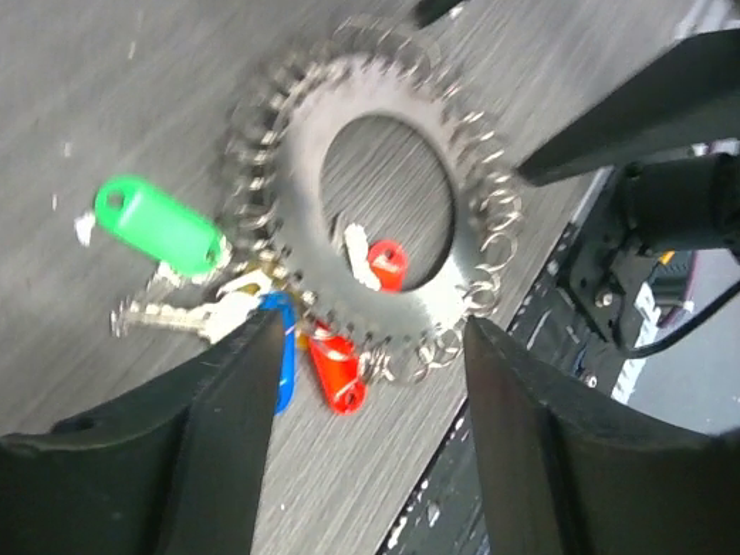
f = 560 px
Check whether the distance from the camera to the spot at (408, 453) exceeds 5.4 inches. Reply YES or NO. Answer: YES.
What's the range from the camera to the spot at (368, 226) in inches? Answer: Approx. 10.5 inches.
Quick check: how far is the spot at (425, 230) from the spot at (408, 453) in inches? Answer: Approx. 4.4 inches.
Depth reading at the spot at (425, 230) in inches? Answer: Approx. 11.3 inches.
Depth estimate for the spot at (423, 161), please. Report lengths in inches. Answer: Approx. 11.4 inches.
How far do you reckon the spot at (494, 131) is from the spot at (499, 163) in inches? Answer: Approx. 0.8 inches.
how far away is the spot at (494, 131) from the camera in this shot
Report lengths in inches. Answer: Approx. 12.6 inches.
Next: the spot at (135, 237) or the spot at (499, 163), which is closer to the camera? Answer: The spot at (135, 237).
